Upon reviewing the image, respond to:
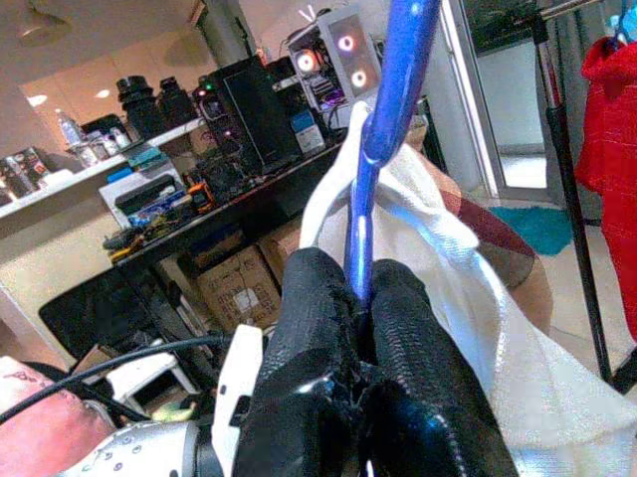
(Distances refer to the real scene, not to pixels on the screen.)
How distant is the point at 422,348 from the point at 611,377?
3.461 feet

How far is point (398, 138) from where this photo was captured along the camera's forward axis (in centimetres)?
7.8

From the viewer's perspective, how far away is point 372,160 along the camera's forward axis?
0.08m

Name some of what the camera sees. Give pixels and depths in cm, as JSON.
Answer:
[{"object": "blue stem", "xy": [383, 130], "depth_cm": 7.7}]

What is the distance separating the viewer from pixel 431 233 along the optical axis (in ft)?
0.39

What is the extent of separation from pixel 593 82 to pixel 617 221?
0.24m

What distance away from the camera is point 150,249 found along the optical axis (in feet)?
4.07

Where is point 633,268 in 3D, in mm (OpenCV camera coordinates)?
(553, 65, 702)

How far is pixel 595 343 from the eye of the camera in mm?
840

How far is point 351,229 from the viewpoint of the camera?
9.2 centimetres

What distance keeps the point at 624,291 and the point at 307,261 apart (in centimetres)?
88.5

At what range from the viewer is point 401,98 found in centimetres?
7.4

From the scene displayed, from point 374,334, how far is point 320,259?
0.02 metres

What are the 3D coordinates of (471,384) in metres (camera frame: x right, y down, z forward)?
(0.025, 0.025, 0.064)

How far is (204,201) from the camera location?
1.36m
